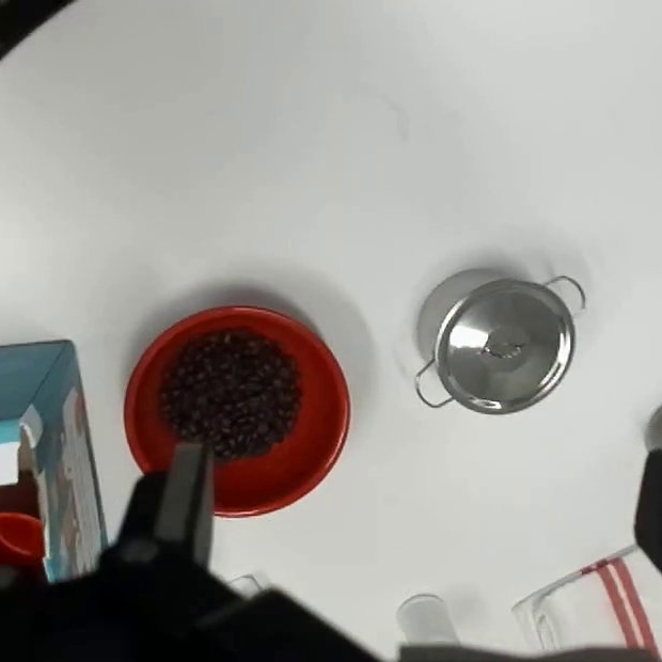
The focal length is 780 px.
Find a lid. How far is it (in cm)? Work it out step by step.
Position in the image: (504, 343)
Edge pixels: (436, 346), (572, 346)
Size in pixels = 572 - 436 = 136 px
Actual size: about 9.6 cm
Distance from the camera = focal length * actual size / size in pixels = 780 * 9.6 / 136 = 55.1 cm
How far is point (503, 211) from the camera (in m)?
0.592
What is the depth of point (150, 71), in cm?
54.3
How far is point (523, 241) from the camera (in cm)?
60.1
